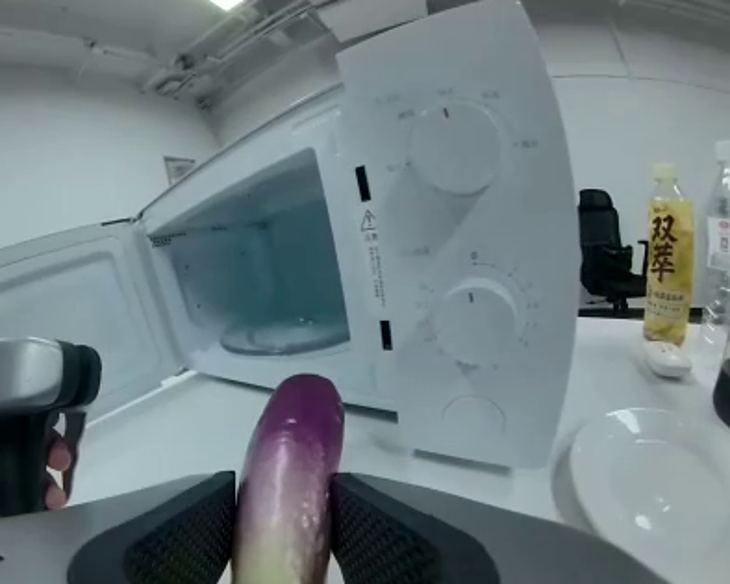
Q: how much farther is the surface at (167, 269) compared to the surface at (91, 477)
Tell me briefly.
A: 18.6 centimetres more distance.
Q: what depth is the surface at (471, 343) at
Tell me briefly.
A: Depth: 13.2 centimetres.
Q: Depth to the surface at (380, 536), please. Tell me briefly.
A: Maybe 6.6 centimetres.
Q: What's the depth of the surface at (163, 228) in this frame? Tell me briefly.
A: The camera is 29.8 centimetres from the surface at (163, 228).
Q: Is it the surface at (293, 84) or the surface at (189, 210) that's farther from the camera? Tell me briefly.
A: My answer is the surface at (293, 84).
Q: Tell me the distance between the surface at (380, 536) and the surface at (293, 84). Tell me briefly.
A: Roughly 346.0 centimetres in a straight line.
